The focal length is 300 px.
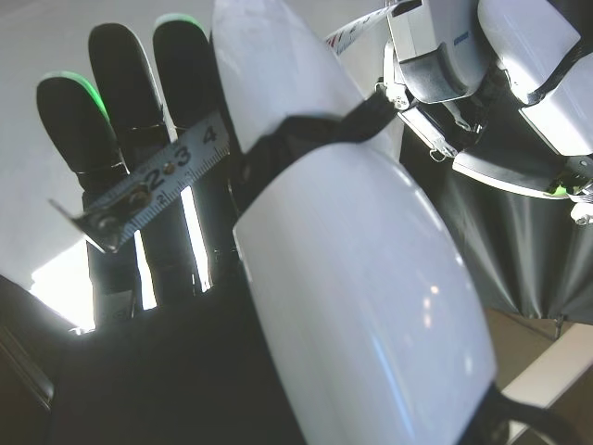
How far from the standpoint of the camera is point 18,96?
0.738ft

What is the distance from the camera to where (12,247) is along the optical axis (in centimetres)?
25.8

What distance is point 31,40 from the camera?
0.22 meters

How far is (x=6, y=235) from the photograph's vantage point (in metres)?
0.25

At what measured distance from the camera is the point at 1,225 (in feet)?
0.82

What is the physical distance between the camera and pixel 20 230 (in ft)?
0.84

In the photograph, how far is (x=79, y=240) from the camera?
28.4 cm

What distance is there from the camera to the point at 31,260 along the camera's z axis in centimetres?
26.9

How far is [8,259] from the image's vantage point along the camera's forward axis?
0.854 feet
